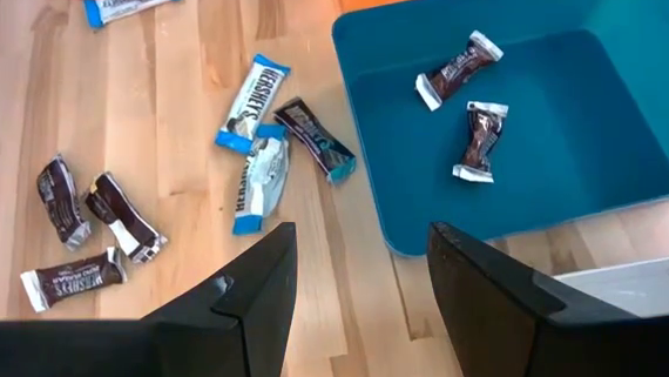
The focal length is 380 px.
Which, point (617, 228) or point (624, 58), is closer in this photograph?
point (617, 228)

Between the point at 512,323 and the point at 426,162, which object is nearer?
the point at 512,323

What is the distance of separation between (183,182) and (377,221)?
6.38 inches

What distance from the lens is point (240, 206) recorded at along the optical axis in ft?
0.969

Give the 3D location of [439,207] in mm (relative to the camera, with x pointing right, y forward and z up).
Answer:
(82, 297, -14)

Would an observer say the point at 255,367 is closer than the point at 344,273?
Yes

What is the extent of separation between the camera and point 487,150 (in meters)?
0.293

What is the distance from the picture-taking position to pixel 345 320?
275mm

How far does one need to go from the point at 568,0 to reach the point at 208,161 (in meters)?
0.329

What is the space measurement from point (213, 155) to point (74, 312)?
15.7cm

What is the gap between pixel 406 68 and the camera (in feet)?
1.112

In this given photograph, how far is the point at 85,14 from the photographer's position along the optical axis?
385mm

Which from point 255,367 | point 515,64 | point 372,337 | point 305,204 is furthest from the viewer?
point 515,64

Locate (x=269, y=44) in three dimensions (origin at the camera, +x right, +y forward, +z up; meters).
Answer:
(-0.062, 0.359, 0.137)

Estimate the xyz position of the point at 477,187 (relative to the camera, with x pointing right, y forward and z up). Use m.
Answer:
(0.112, 0.300, 0.001)

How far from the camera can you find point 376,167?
12.27 inches

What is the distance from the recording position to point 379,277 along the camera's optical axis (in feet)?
0.928

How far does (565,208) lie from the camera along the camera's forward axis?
0.290 m

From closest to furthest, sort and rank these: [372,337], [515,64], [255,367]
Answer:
[255,367], [372,337], [515,64]

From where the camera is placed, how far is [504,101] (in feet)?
1.061

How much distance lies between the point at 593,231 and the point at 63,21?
1.711 ft

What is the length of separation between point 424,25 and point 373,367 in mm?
260

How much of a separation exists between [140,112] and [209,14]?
0.397 ft
